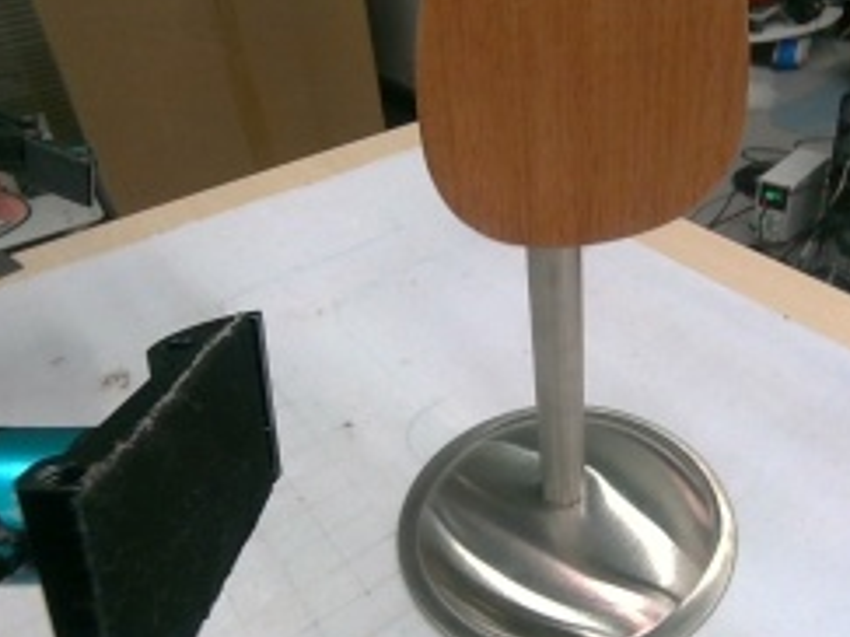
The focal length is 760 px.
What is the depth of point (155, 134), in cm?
186.7
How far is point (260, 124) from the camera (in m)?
1.981
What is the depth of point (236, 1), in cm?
182.0
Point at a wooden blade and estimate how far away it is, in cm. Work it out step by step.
Location: (582, 50)
Opposite edges: (418, 75), (746, 75)
Size in pixels = 746 - 418 = 328 px
Actual size ≈ 8.4 cm
Distance = focal length · actual size / size in pixels = 760 · 8.4 / 328 = 19.5 cm
